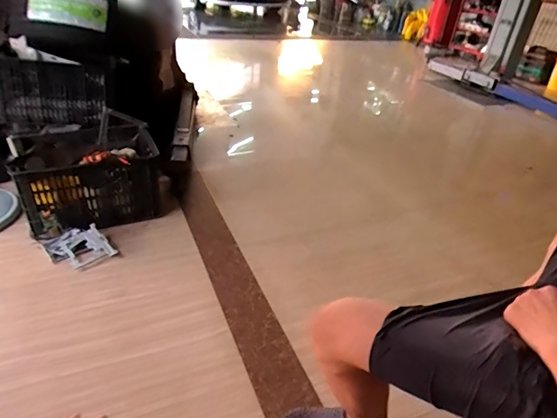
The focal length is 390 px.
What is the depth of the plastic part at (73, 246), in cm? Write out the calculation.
Opposite edges: (37, 241), (119, 253)
True size: about 28.7 cm
Apparent size = sqrt((119 - 37)^2 + (253 - 241)^2) = 83 px
Depth = focal length * true size / apparent size = 390 * 28.7 / 83 = 134.9 cm
